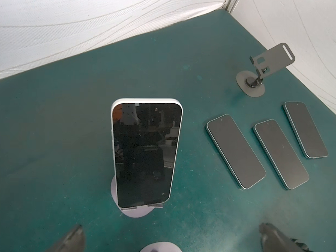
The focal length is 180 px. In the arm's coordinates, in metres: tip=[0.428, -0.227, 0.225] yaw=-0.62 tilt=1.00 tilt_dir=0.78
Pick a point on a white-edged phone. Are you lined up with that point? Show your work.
White-edged phone: pixel (146, 156)
Where the gripper would land if lowered straight down: (138, 240)
Offset right in the picture ≈ -0.007 m (measured in the arm's xy plane; from this camera angle, the point appears right of the landing spot)
Offset up in the picture ≈ 0.076 m
Picture right, in the arm's axes = (cos(yaw), sin(yaw)) = (cos(-0.62), sin(-0.62)) = (0.814, -0.581)
Picture up, in the arm's axes = (-sin(yaw), cos(yaw)) = (0.581, 0.814)
Move = offset right * picture right + offset up * picture up = -0.007 * (0.814, -0.581) + 0.076 * (0.581, 0.814) = (0.038, 0.066) m
Goal = tip + move = (0.428, -0.227) + (0.038, 0.066) = (0.466, -0.161) m
Length of the move = sqrt(0.038^2 + 0.066^2) = 0.076 m
Lined up (within 0.02 m)? 0.076 >= 0.02, so no
